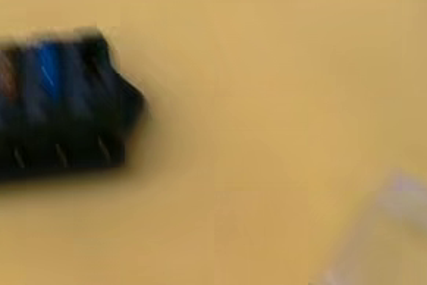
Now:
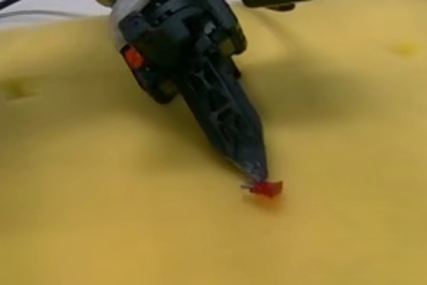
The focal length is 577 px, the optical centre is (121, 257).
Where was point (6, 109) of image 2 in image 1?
out of view
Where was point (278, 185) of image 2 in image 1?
out of view
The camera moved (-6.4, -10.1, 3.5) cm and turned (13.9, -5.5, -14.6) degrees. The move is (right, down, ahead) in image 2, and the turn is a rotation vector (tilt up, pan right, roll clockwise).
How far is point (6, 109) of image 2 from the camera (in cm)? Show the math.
Same point in image 1: out of view, so can't triangulate
Depth by eye ≈ 35.0 cm
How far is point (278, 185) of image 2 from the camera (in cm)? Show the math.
Same point in image 1: out of view, so can't triangulate
Depth by eye ≈ 30.7 cm
